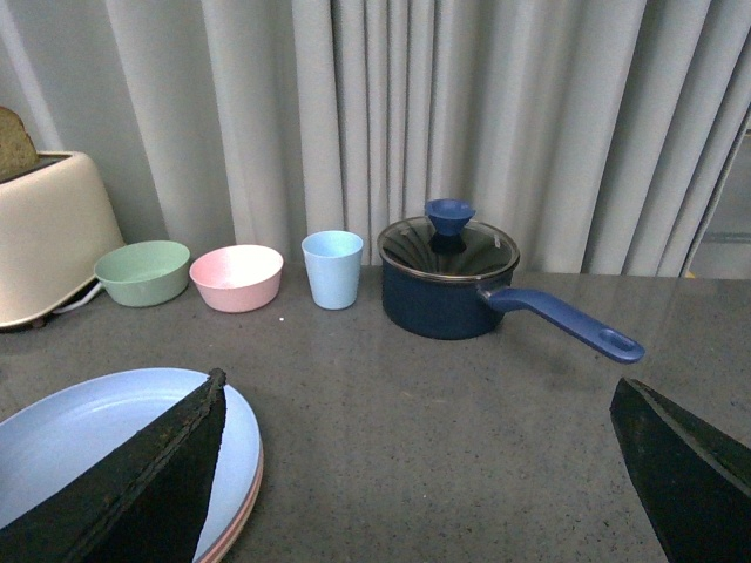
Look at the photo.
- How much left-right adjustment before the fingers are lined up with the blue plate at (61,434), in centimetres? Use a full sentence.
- The sideways correction needed to align the end effector with the blue plate at (61,434) is 28.3 centimetres left.
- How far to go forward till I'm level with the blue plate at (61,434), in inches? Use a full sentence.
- Measured along the approach axis, the fingertips are short of the blue plate at (61,434) by 8.2 inches.
